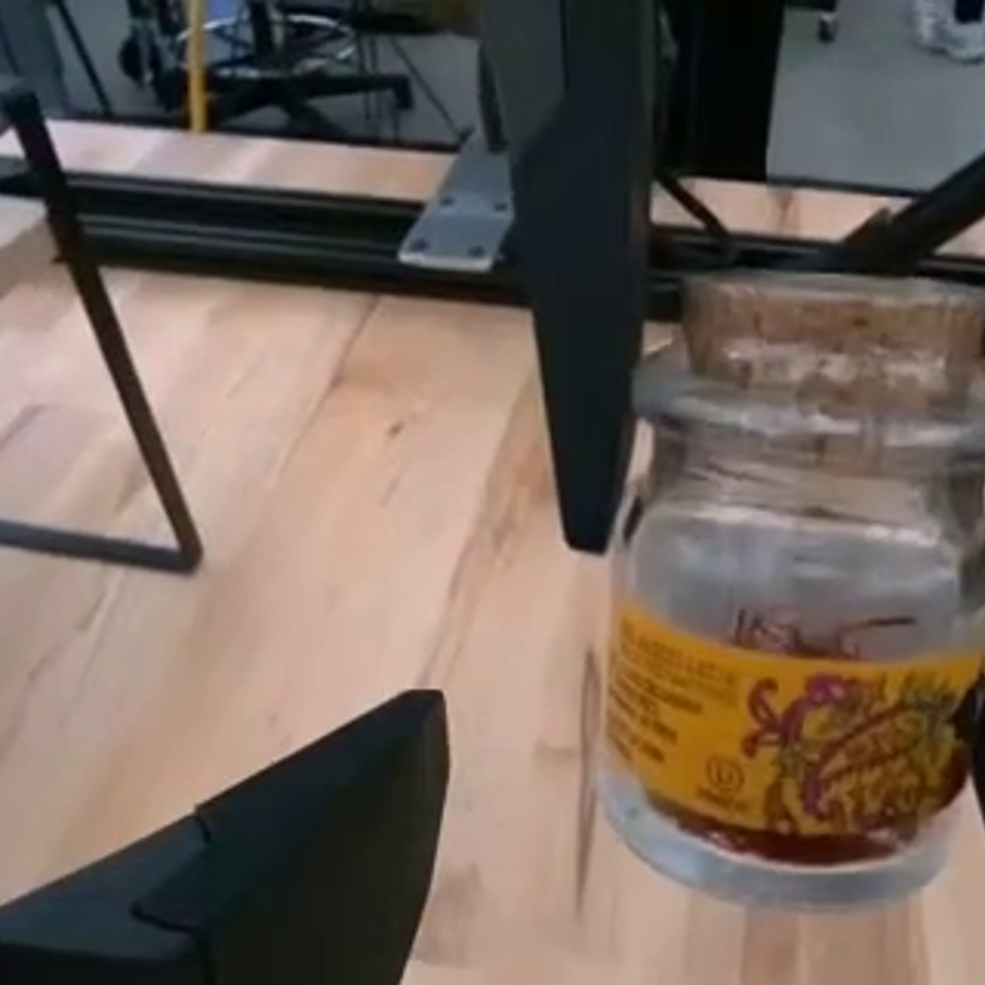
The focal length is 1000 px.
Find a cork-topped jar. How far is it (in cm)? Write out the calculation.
Pixel: (808, 558)
Opposite edges: (773, 904), (845, 277)
Size in the image = √((845 - 773)² + (904 - 277)²) = 631 px
Physical size ≈ 6.0 cm
Depth = focal length · physical size / size in the image = 1000 · 6.0 / 631 = 9.5 cm
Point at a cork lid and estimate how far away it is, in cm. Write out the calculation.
Pixel: (820, 337)
Opposite edges: (683, 331), (981, 347)
Size in the image = √((981 - 683)² + (347 - 331)²) = 298 px
Physical size ≈ 2.7 cm
Depth = focal length · physical size / size in the image = 1000 · 2.7 / 298 = 9.1 cm
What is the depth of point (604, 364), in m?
0.094
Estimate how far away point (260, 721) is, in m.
0.338
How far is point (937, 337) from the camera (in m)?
0.086
